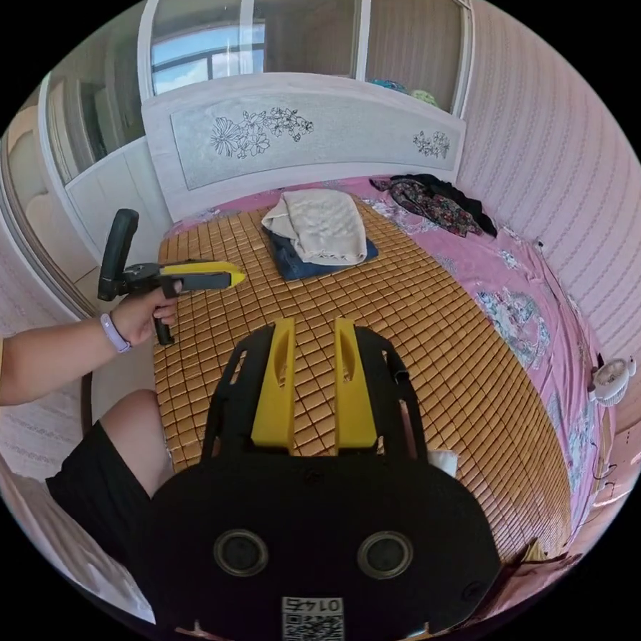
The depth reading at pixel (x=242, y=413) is 65 millimeters.
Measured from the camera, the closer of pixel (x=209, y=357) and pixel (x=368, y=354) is pixel (x=368, y=354).
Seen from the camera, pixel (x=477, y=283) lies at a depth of 500 millimeters.
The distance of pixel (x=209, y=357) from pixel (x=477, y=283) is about 725 millimeters.
